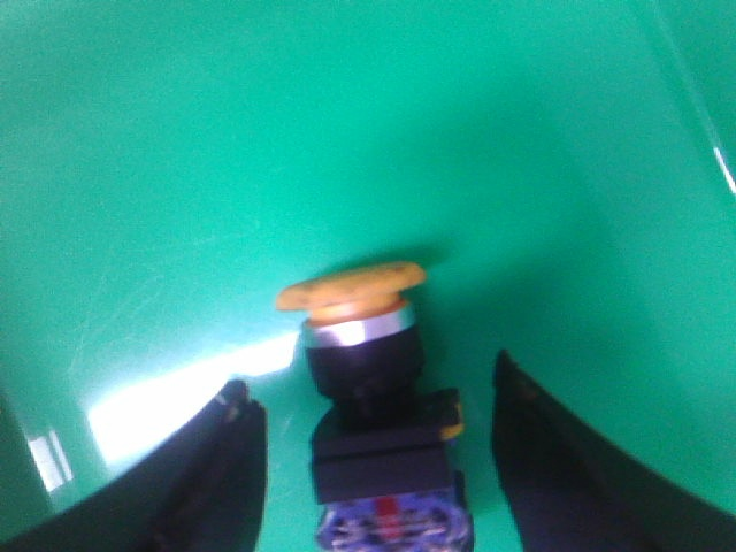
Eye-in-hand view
How much farther than the surface at (513, 508) is the surface at (321, 151) from the camera?
39 mm
What is the depth value of the surface at (222, 252)?
143 mm
What's the distance from my viewpoint to the surface at (424, 266)?
138 mm
Depth estimate for the surface at (128, 251), please.
146 mm
Work out which of the surface at (370, 177) and the surface at (431, 507) is closer to the camera.
the surface at (431, 507)
